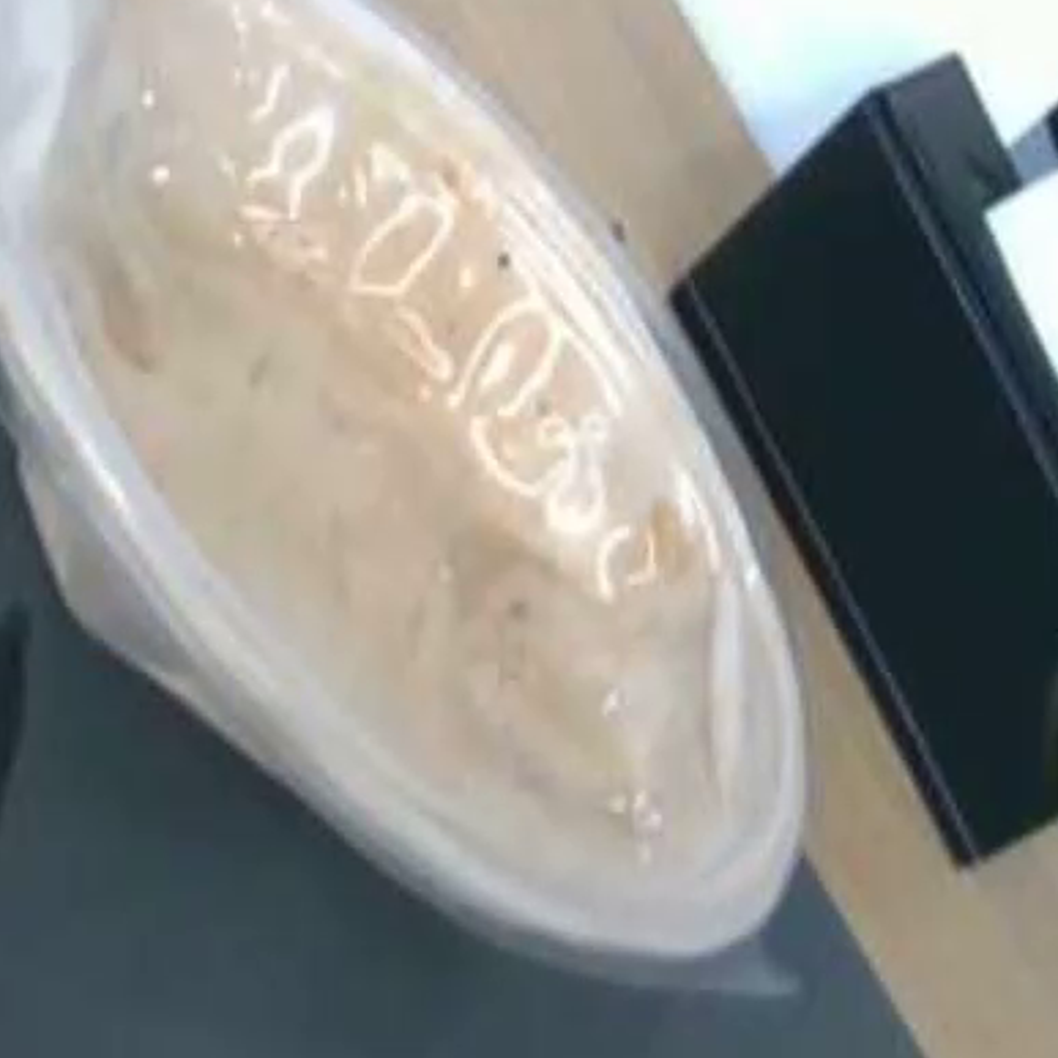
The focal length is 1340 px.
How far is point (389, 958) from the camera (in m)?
0.300
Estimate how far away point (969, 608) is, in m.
0.467
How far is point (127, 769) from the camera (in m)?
0.271
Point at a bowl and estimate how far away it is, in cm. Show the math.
Pixel: (378, 422)
Endpoints: (60, 587), (656, 326)
Size in pixels = sqrt((656 - 60)^2 + (587 - 326)^2) = 651 px
Physical size: about 14.8 cm
Distance = focal length * physical size / size in pixels = 1340 * 14.8 / 651 = 30.5 cm
